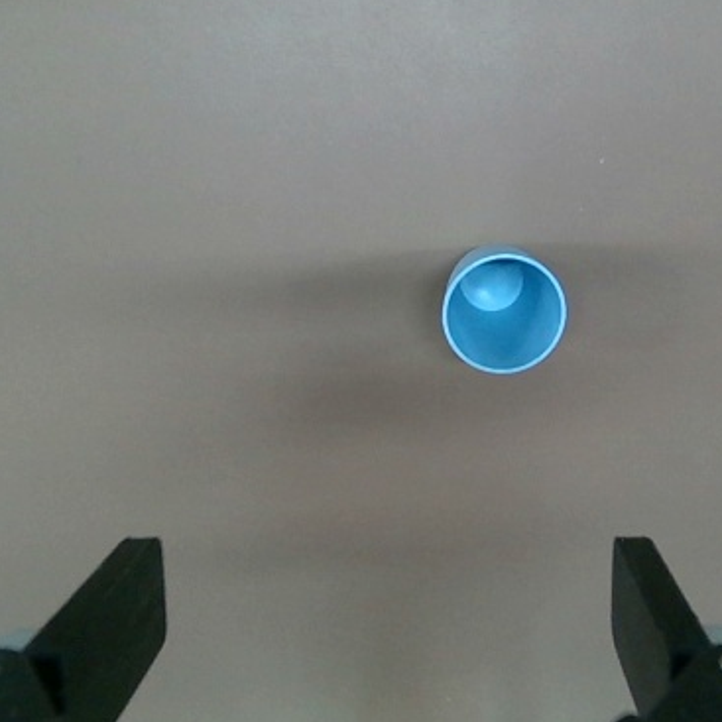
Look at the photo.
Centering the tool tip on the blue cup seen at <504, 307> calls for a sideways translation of 6 centimeters right.
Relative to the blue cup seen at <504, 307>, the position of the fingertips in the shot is lower.
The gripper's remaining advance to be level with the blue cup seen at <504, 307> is 41 centimeters.
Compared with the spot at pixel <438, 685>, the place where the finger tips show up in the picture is higher.
